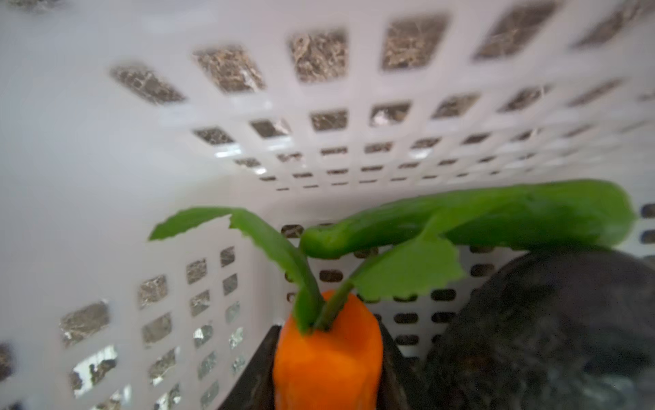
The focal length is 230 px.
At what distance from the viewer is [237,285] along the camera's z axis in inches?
3.57

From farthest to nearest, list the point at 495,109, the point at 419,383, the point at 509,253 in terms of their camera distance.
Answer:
the point at 509,253 > the point at 419,383 > the point at 495,109

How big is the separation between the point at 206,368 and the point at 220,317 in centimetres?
1.5

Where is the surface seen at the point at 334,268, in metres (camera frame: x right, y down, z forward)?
(0.004, 0.026, 0.102)

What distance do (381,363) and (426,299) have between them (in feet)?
0.129

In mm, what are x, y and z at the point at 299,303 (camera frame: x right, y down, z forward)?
(-8, 29, 71)

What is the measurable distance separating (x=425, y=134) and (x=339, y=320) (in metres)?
0.058

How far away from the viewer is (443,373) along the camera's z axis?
0.079 meters

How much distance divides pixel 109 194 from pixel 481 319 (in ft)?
0.358

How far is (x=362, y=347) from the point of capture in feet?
0.228

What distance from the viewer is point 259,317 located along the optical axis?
0.338ft

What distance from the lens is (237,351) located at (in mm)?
92

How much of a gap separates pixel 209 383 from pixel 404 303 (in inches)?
3.13

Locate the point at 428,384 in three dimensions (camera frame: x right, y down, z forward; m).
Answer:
(0.028, 0.046, 0.062)

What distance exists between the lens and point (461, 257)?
3.79 inches

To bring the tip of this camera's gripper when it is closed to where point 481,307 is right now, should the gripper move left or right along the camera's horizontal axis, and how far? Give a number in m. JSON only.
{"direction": "right", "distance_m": 0.055}

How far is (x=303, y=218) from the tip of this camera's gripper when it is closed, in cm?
4.6

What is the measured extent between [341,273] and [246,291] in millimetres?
41

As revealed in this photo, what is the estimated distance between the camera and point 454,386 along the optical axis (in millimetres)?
72

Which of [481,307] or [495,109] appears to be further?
[481,307]

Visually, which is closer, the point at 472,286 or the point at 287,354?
the point at 287,354

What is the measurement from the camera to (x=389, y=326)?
0.103m

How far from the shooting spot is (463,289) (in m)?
0.098

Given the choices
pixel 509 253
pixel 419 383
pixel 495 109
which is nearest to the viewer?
pixel 495 109

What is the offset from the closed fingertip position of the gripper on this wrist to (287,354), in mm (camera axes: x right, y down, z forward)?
(-10, -9, -27)

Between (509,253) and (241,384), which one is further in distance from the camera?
(509,253)
